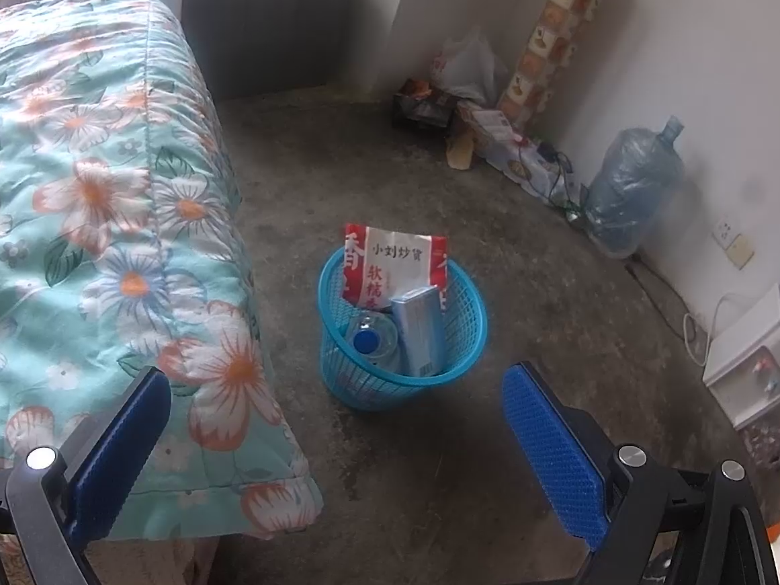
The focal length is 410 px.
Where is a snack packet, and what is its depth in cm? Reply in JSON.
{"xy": [385, 265], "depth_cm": 63.3}
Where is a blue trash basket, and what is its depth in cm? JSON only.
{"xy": [362, 386], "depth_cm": 58.5}
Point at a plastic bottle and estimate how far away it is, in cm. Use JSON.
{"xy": [638, 174], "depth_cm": 100.1}
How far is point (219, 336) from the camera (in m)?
0.19
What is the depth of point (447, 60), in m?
1.34
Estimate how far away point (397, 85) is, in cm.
141.4
